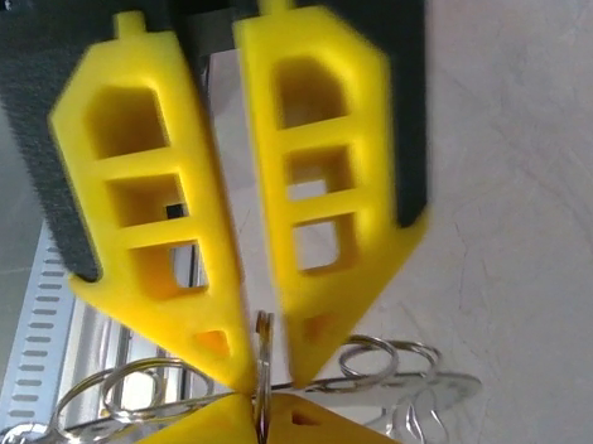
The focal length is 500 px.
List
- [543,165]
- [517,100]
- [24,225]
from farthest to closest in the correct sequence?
[517,100] → [543,165] → [24,225]

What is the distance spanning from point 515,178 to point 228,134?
279 millimetres

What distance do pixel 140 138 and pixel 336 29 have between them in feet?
0.111

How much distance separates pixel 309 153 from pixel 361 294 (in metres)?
0.024

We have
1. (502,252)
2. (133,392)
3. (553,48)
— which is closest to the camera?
(133,392)

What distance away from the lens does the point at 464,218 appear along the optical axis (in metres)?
0.465

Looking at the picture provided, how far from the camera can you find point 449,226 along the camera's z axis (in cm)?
45.9

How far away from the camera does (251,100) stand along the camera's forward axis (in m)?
0.069

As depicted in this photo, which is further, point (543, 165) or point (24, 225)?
point (543, 165)

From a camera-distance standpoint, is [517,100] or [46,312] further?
[517,100]

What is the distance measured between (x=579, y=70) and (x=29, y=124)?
0.645m

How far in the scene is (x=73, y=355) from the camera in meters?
0.359

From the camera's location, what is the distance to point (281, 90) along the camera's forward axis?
7.3cm

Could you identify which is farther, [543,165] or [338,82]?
[543,165]

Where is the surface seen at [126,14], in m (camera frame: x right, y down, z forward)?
(-0.023, -0.028, 0.065)

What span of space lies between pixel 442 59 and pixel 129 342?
0.442 meters

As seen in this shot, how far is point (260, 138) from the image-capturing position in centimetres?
7.0

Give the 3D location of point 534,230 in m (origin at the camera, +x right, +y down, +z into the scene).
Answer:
(0.216, 0.008, 0.470)

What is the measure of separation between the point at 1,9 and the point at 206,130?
4.9 cm

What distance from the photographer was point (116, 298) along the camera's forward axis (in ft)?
0.245

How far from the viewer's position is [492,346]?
0.408m

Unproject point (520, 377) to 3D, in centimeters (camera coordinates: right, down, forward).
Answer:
(17.5, 12.2, 39.9)

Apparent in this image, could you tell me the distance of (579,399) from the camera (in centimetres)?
39.7
